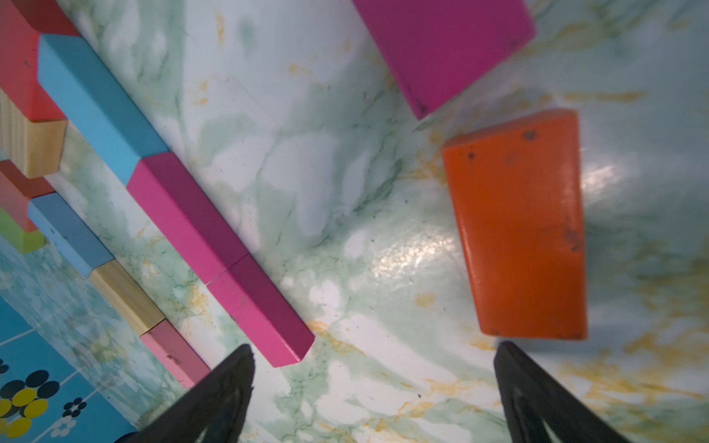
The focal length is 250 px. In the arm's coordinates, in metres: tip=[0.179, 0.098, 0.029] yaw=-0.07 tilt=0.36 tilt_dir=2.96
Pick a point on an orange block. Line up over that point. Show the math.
Orange block: pixel (517, 230)
Going straight down, the gripper lands at: (387, 312)
Gap right in the picture: about 0.039 m
Gap up in the picture: about 0.056 m
Picture right, in the arm's axes = (cos(yaw), sin(yaw)) = (cos(-0.07), sin(-0.07)) = (0.998, -0.070)
Picture up, in the arm's axes = (-sin(yaw), cos(yaw)) = (0.070, 0.998)
Move = gap right * picture right + gap up * picture up = 0.039 * (0.998, -0.070) + 0.056 * (0.070, 0.998) = (0.043, 0.053) m
Goal = tip + move = (0.179, 0.098) + (0.043, 0.053) = (0.222, 0.151) m
Length of the move = sqrt(0.043^2 + 0.053^2) = 0.068 m
Lined up before the move (within 0.02 m)? 0.068 >= 0.02, so no
